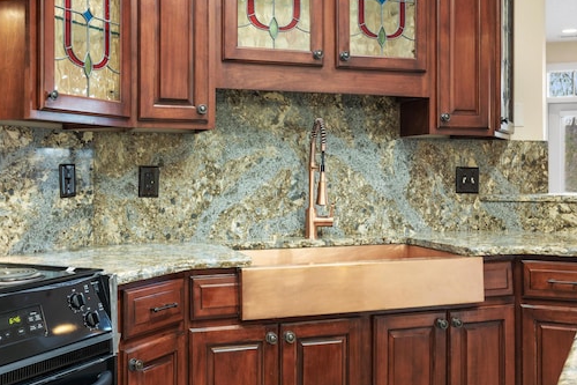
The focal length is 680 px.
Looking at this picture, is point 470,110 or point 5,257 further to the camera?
point 470,110

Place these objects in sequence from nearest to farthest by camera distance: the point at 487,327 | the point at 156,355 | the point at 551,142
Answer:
the point at 156,355
the point at 487,327
the point at 551,142

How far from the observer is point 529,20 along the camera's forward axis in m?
3.37

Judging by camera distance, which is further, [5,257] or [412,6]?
[412,6]

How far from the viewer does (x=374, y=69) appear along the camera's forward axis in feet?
8.97

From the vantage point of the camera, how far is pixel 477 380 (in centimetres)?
251

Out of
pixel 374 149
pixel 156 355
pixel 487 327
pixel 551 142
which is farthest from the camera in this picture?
pixel 551 142

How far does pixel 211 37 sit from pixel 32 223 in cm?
91

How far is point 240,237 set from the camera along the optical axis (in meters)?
2.89

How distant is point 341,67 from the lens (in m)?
2.69

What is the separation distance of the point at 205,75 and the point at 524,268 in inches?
54.1

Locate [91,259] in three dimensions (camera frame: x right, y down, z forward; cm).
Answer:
(-63, 21, 222)

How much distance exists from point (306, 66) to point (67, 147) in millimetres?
954

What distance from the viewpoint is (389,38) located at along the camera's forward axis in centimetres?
277

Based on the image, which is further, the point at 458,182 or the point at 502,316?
the point at 458,182

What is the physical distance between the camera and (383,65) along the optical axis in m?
2.73

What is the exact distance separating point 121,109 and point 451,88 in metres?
1.34

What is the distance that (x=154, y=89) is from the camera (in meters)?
2.39

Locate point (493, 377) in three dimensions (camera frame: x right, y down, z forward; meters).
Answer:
(0.76, 0.68, 2.53)

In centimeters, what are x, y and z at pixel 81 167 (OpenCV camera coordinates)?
(-80, -10, 265)

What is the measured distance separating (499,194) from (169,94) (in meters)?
1.68

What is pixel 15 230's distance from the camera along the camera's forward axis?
7.64 ft

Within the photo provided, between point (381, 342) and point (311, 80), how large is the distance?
1.03m
